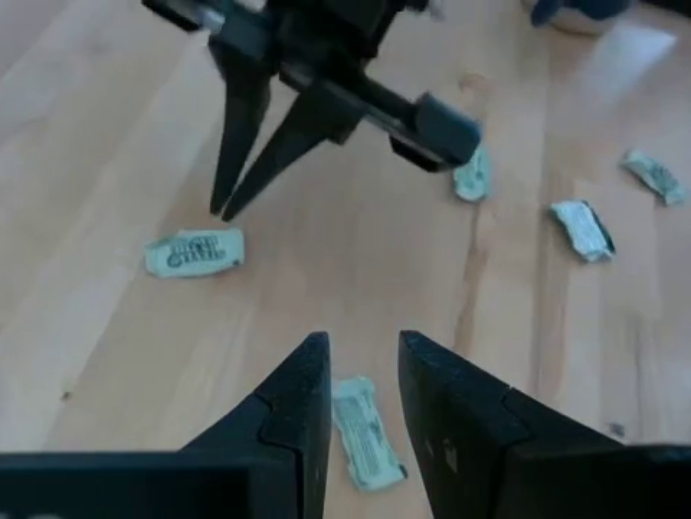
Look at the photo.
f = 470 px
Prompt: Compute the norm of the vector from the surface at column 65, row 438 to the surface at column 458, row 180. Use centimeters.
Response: 28.0 cm.

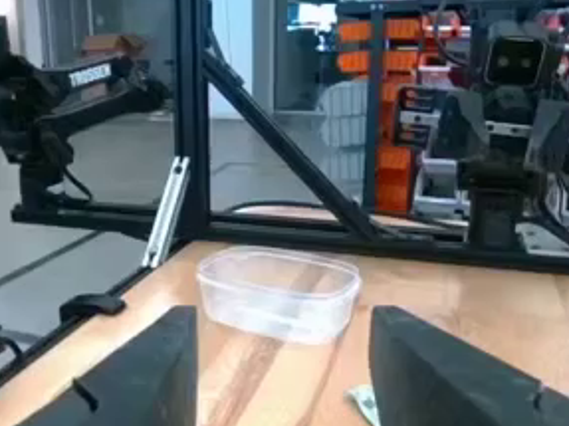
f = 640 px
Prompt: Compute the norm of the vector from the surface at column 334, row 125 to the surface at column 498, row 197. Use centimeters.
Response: 212.7 cm.

